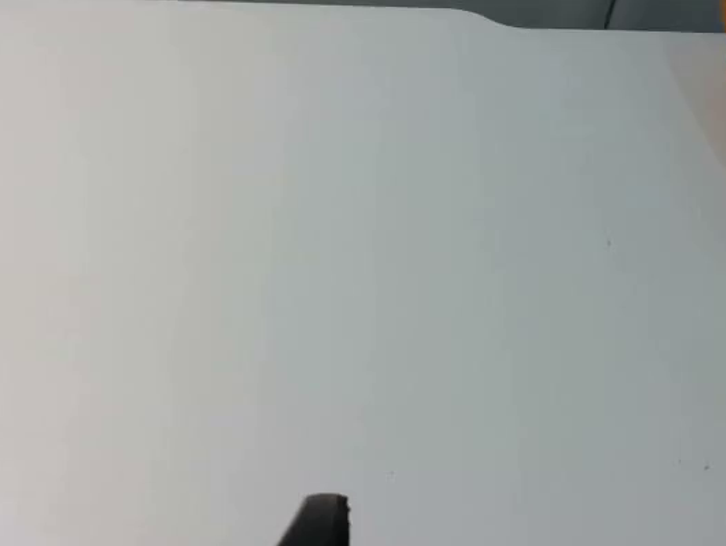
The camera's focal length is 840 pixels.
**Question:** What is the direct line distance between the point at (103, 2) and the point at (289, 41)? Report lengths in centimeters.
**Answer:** 17.0 centimeters

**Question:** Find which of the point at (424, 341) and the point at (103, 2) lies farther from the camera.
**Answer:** the point at (103, 2)

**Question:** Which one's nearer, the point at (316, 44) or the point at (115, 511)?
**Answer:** the point at (115, 511)

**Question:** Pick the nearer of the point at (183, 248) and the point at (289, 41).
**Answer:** the point at (183, 248)

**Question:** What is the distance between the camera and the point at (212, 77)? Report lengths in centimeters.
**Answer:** 68.7 centimeters

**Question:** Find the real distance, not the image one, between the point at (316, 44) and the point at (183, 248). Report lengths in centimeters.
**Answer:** 26.1 centimeters

